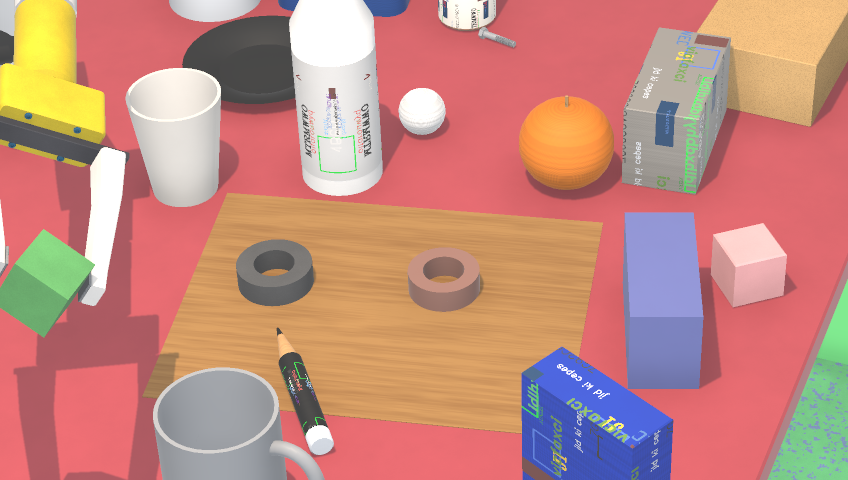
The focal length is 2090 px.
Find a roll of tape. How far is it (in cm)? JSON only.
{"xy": [278, 284], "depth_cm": 159.6}
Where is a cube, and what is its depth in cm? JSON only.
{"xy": [748, 265], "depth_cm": 156.2}
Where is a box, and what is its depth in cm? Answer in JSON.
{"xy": [675, 110], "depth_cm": 166.2}
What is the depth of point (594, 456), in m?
1.262
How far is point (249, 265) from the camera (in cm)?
161.6
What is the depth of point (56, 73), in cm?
139.0
